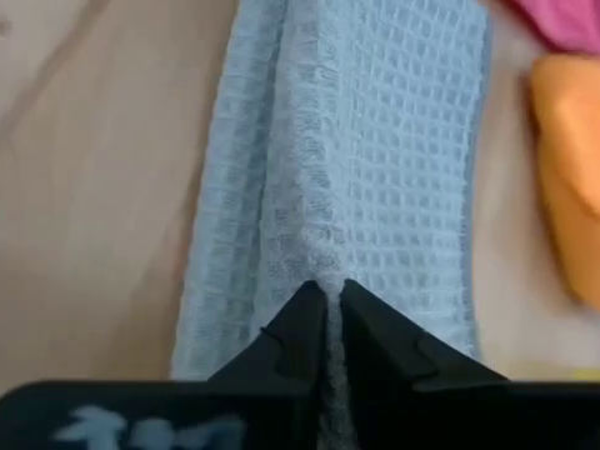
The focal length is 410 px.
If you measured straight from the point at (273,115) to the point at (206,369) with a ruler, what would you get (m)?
The distance is about 0.077 meters.
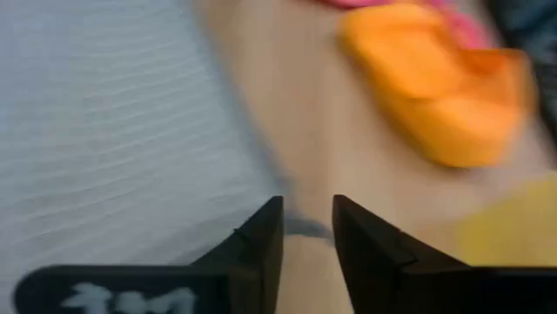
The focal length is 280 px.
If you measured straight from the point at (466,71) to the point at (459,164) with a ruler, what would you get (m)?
The distance is about 0.085 meters.
